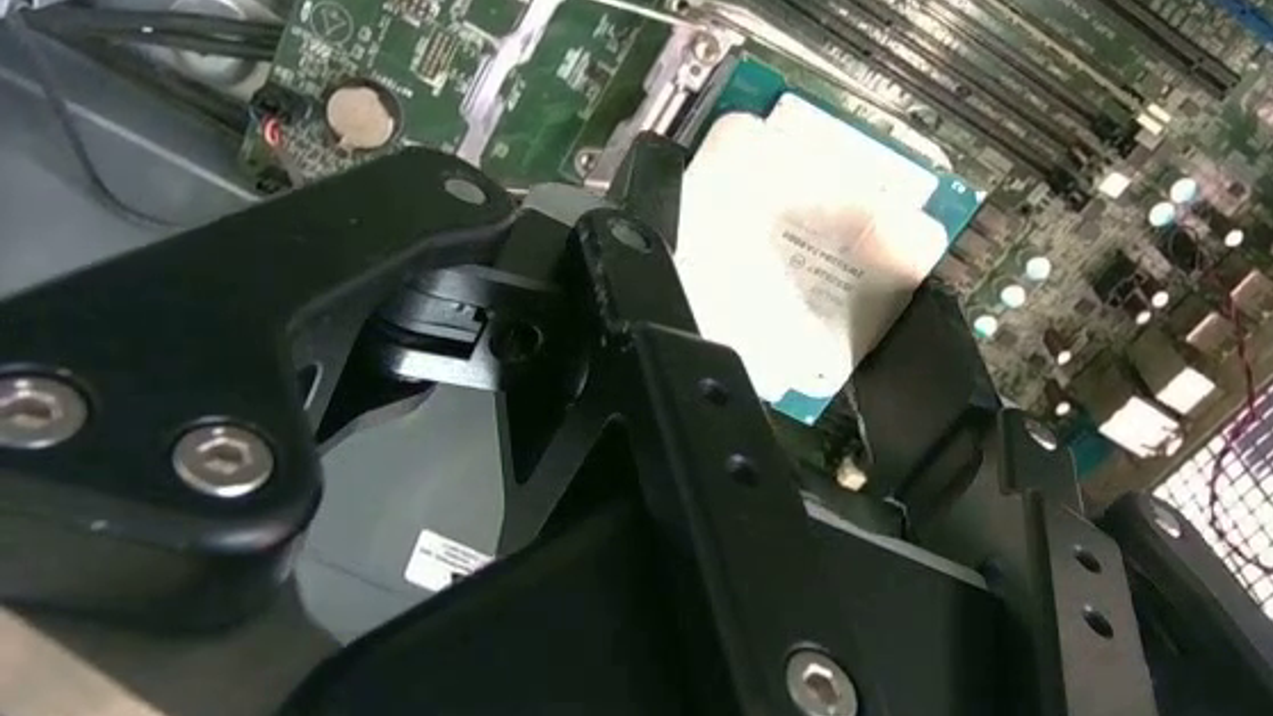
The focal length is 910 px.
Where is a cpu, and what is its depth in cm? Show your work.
Pixel: (799, 245)
Edge pixels: (689, 166), (893, 320)
Span in pixels = sqrt((893 - 689)^2 + (320 - 166)^2) = 256 px
Actual span ≈ 4.3 cm
Distance = focal length * actual span / span in pixels = 910 * 4.3 / 256 = 15.3 cm
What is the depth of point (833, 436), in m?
0.33
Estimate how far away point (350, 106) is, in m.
0.27
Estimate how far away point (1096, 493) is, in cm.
32.1
